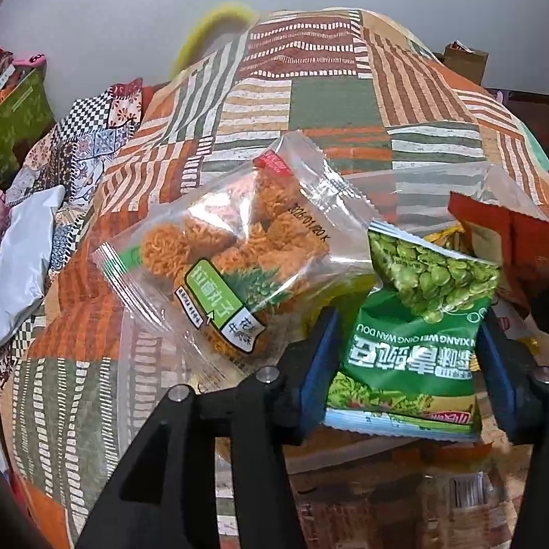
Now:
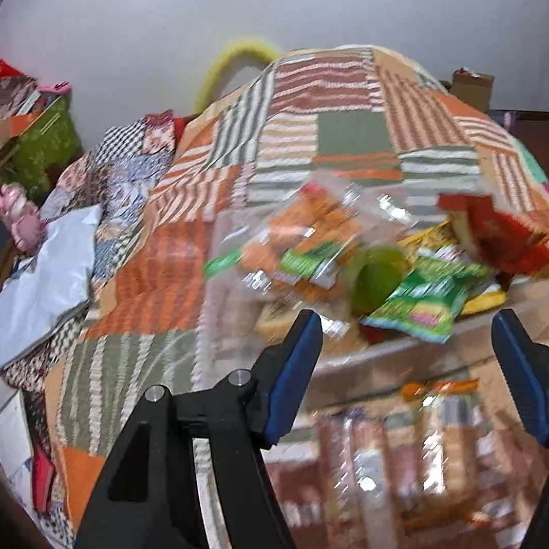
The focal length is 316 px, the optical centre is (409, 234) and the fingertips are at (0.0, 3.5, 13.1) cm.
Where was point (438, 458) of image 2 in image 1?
[444, 547]
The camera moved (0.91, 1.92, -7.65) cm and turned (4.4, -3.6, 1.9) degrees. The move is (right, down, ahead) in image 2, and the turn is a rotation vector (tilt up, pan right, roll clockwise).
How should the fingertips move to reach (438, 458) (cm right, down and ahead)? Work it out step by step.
Same point in image 1: (444, 547)
Lens distortion: too large to triangulate
Estimated depth ≈ 15.9 cm
Right of the camera ≈ 1.8 cm
Down from the camera ≈ 13.8 cm
Offset = (right, down, depth) - fingertips = (1.8, 13.8, 15.9) - (0.0, 3.5, 13.1) = (1.8, 10.3, 2.8) cm
Is that point where the fingertips would close? no
